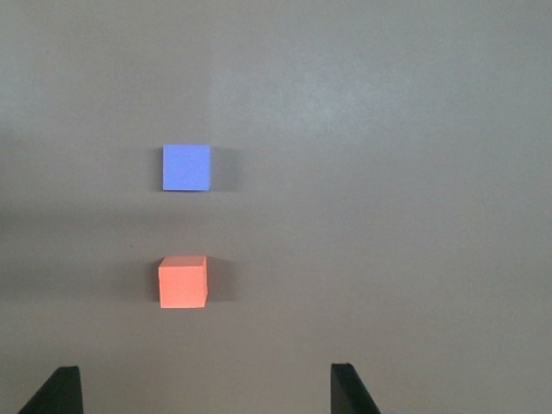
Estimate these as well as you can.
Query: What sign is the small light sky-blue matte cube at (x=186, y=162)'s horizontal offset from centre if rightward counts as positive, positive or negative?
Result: negative
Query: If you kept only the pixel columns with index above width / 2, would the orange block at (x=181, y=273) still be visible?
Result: no
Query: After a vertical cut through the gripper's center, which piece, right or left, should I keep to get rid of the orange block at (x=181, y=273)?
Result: right
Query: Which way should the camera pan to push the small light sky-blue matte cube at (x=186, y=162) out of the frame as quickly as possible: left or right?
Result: right
